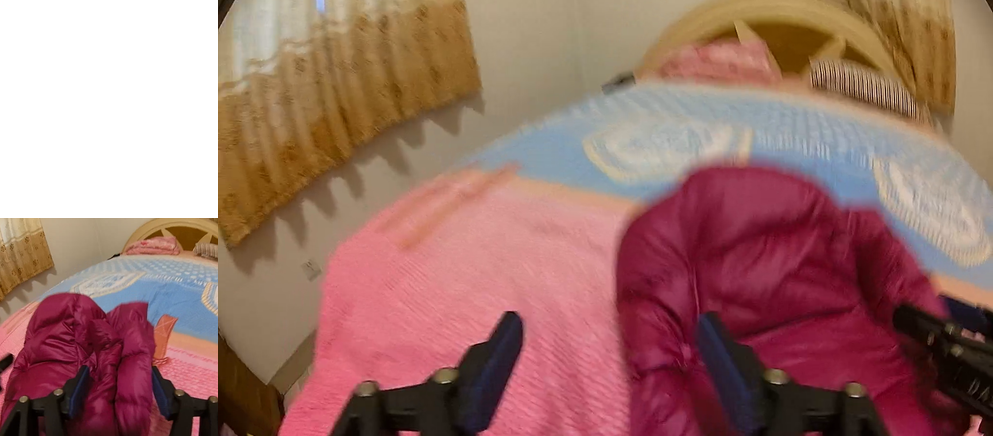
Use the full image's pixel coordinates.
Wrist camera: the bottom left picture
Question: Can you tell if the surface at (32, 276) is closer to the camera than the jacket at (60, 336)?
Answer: no

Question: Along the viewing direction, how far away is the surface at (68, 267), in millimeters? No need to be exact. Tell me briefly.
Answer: Roughly 1563 mm.

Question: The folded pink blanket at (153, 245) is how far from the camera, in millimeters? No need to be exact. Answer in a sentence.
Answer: The folded pink blanket at (153, 245) sits about 969 mm away.

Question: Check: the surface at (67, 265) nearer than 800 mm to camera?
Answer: no

